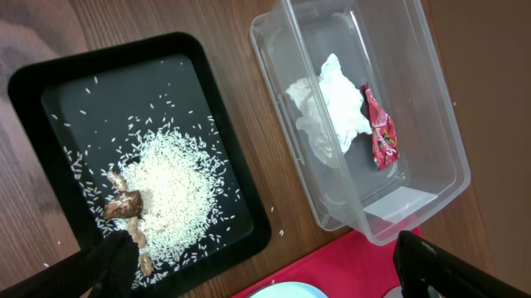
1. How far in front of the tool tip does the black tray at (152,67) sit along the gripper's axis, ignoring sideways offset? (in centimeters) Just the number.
26
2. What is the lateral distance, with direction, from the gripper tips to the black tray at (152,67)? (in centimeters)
14 to the left
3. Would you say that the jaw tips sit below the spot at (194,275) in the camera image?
no
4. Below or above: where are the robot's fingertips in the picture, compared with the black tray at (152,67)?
below
